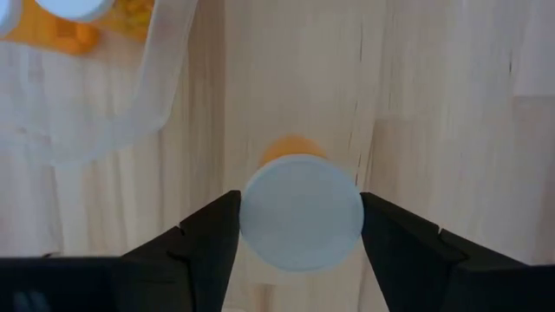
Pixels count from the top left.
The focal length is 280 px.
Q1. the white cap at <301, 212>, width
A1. 4.4 cm

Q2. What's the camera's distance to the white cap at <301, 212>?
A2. 10.1 cm

